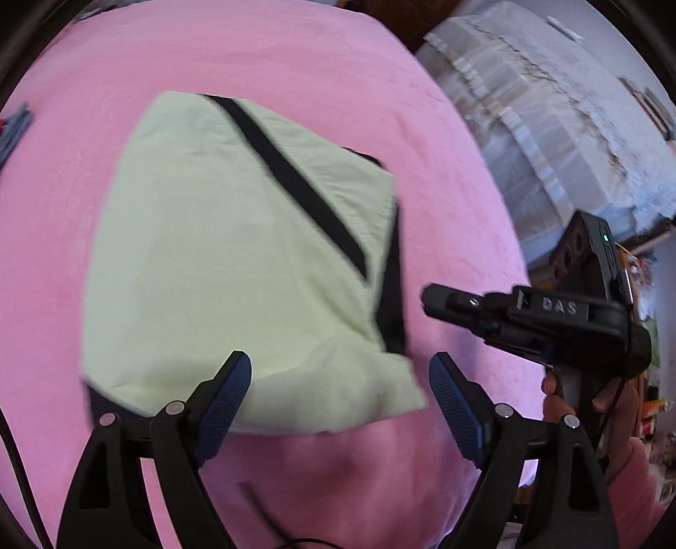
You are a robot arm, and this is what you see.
The surface at column 354, row 217 lies at a distance from the pale green garment located at column 231, row 252 of about 0.113 m.
In this image, the depth of the pale green garment located at column 231, row 252 is roughly 0.191 m.
How much farther the pink bed sheet located at column 295, row 60 is than the surface at column 380, row 177 from the camera: 0.091 m.
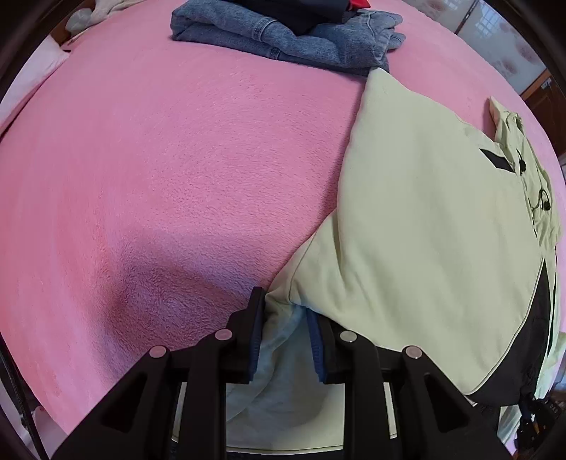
The light-green jacket located at column 425, row 212 lies at a distance from the surface at column 211, row 342 of about 0.148 m.
In this image, the depth of the light-green jacket located at column 425, row 212 is roughly 0.128 m.
How much farther the surface at column 143, row 267 is than the surface at column 240, row 319 from the camera: 0.029 m.
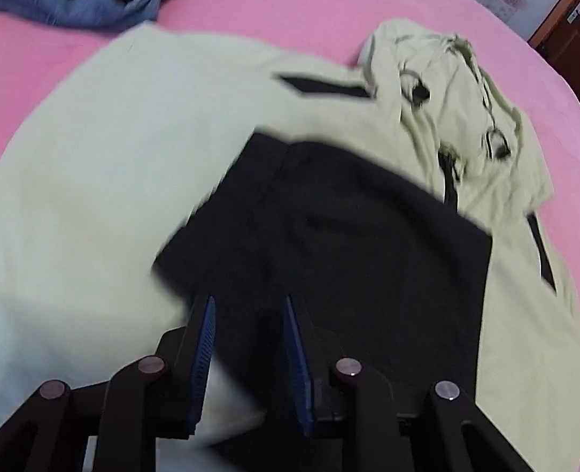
The pale green hooded jacket located at column 117, row 179 lies at a distance from the surface at column 21, row 132 of about 0.073 m.
In this image, the depth of the pale green hooded jacket located at column 117, row 179 is roughly 0.151 m.
